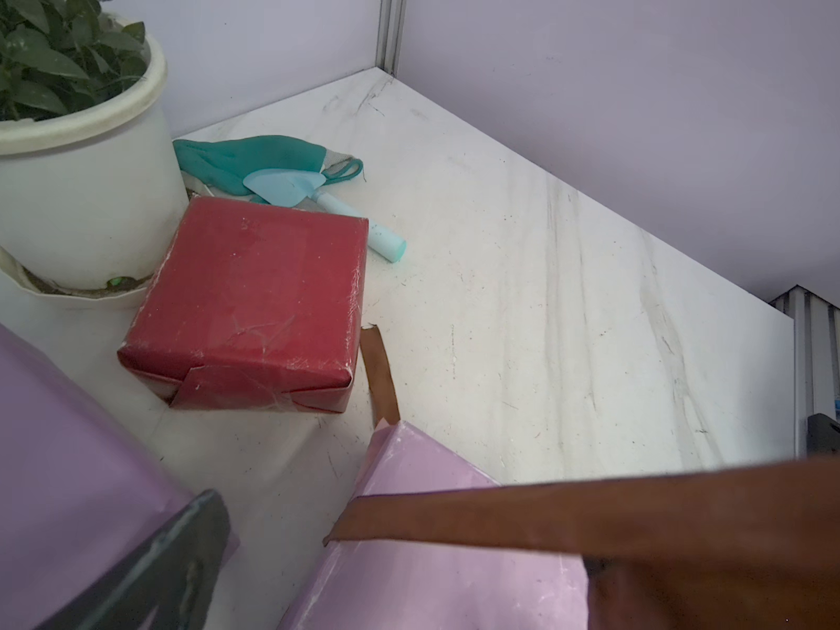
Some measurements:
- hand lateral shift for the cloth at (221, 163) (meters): 0.20 left
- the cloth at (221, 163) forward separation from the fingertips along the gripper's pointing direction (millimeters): 349
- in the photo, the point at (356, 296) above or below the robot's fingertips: above
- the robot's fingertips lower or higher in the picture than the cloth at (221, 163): lower
